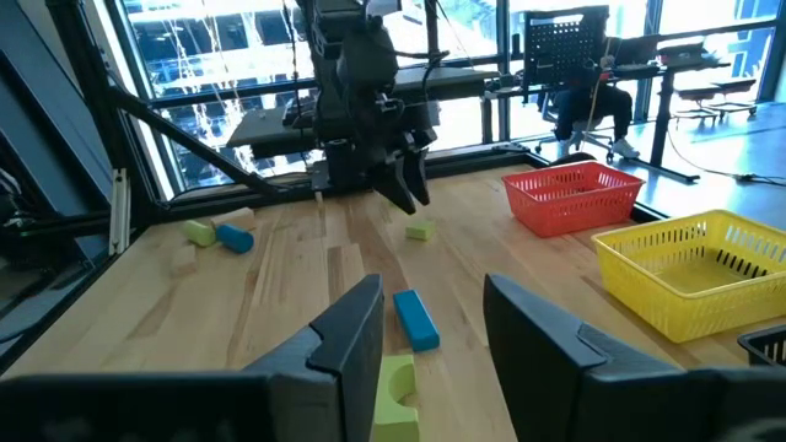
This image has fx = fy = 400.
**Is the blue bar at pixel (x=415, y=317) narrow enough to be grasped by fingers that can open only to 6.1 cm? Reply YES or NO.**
YES

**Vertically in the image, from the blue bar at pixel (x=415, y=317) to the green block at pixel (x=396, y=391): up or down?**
down

